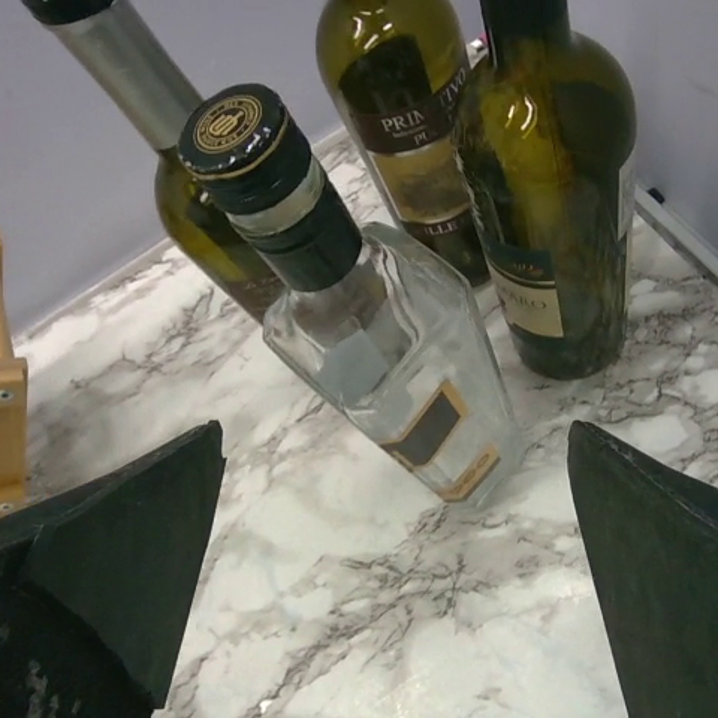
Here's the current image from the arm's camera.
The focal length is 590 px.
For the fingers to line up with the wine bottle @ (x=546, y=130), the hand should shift 54 mm right.
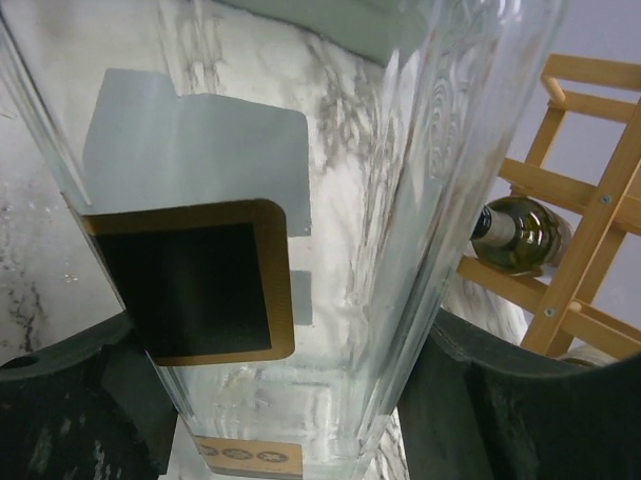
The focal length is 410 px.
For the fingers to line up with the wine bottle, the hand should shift 192 mm right.
